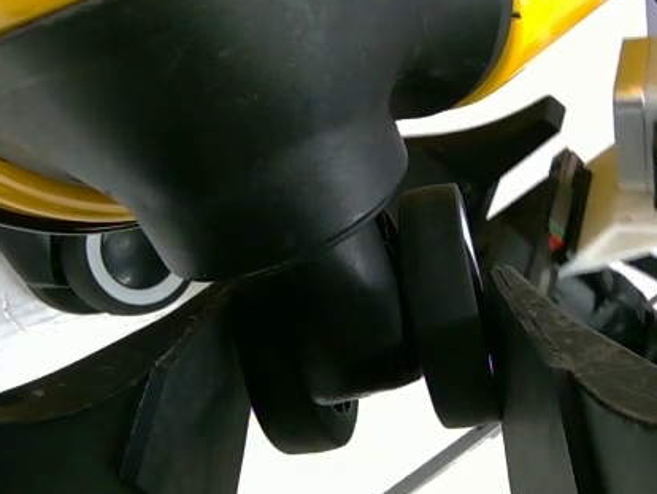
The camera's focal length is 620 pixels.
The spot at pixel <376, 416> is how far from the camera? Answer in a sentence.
From the lens, the spot at pixel <376, 416> is about 42.0 cm away.

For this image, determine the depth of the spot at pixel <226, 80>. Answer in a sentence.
Looking through the camera, the spot at pixel <226, 80> is about 8.3 cm away.

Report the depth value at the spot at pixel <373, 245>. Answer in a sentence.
The camera is separated from the spot at pixel <373, 245> by 11.6 cm.

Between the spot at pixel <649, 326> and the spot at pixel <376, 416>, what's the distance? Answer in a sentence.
The 3D distance between the spot at pixel <649, 326> and the spot at pixel <376, 416> comes to 22.3 cm.

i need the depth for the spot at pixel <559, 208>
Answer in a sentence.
By my estimate, the spot at pixel <559, 208> is 21.5 cm from the camera.

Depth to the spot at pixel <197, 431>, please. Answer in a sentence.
Seen from the camera, the spot at pixel <197, 431> lies at a depth of 10.2 cm.

